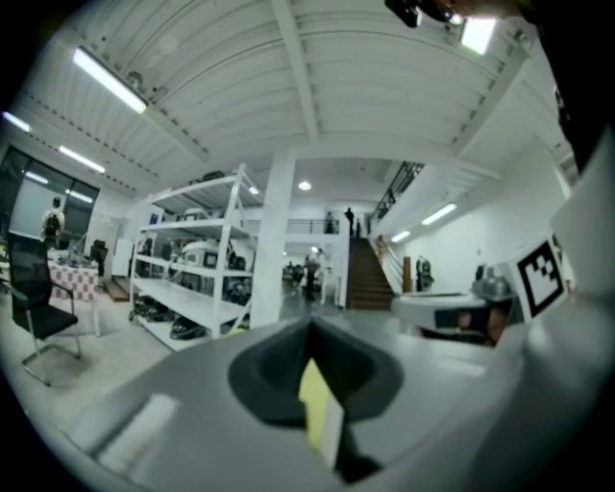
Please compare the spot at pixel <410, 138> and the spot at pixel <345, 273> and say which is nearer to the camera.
the spot at pixel <410, 138>
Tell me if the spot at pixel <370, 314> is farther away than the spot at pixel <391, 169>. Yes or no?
no
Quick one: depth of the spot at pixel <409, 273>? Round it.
2.9 meters
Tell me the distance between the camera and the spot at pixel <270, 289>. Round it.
1.4 meters
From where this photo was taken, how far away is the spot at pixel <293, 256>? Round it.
7.3 meters
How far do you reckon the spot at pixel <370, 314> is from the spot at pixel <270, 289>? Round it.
2.2 meters
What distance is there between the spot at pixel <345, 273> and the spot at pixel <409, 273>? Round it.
1.5 meters
